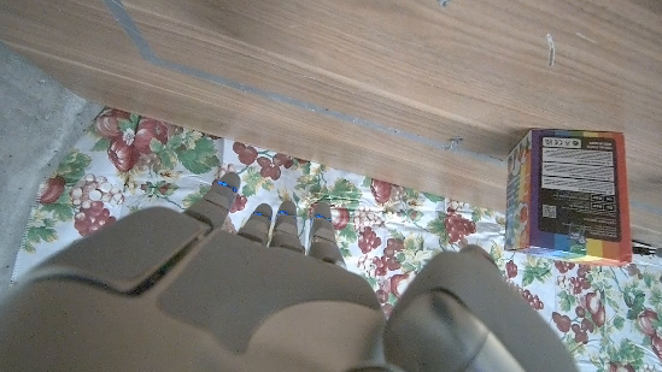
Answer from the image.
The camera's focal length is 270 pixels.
Q: Nearer to camera: the point at (288, 157), or the point at (508, 120)?
A: The point at (508, 120)
Q: Work out how far the point at (340, 70) is from the camera's viewpoint. I need it in inches.
A: 10.9 in
Q: How far does the point at (347, 217) sit from the point at (198, 46) in inches?
A: 16.5 in
Q: Which one is deeper in the image, the point at (347, 217) or the point at (542, 113)?
A: The point at (347, 217)
Q: How far away from the viewer does the point at (198, 46) sit in inches?
A: 11.2 in
Q: Is the point at (332, 135) more than 30 in from where the picture was taken? Answer yes or no.
A: No
